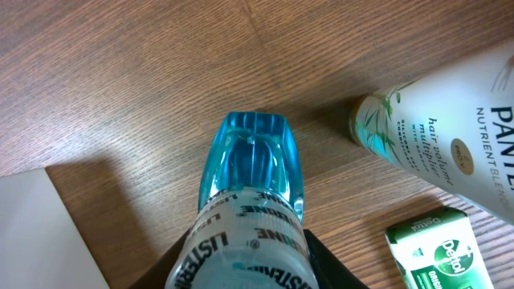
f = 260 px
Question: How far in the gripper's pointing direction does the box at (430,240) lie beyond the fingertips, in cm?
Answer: 7.2 centimeters along the approach axis.

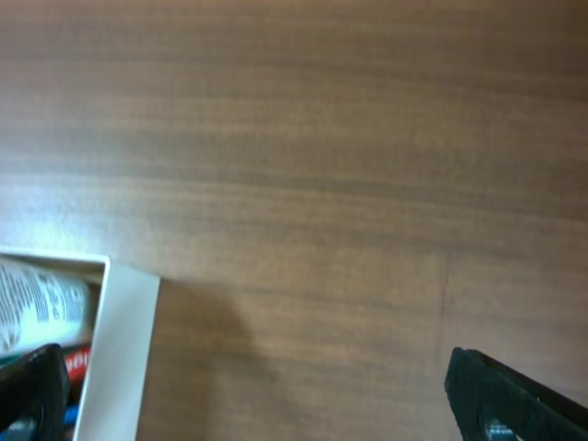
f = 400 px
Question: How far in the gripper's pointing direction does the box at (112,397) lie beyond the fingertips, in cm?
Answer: 12.9 centimeters along the approach axis.

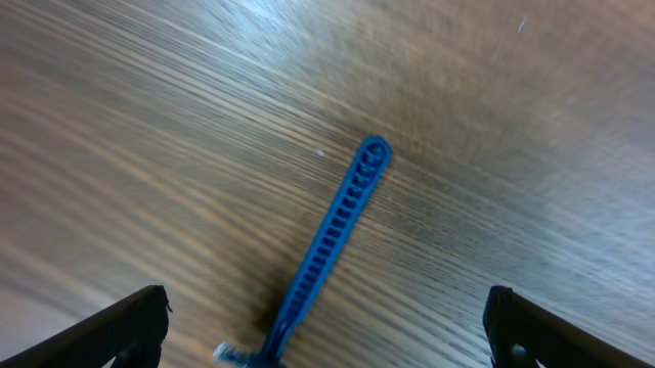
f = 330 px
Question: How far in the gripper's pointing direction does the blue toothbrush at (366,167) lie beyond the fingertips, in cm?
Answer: 4.3 centimeters along the approach axis.

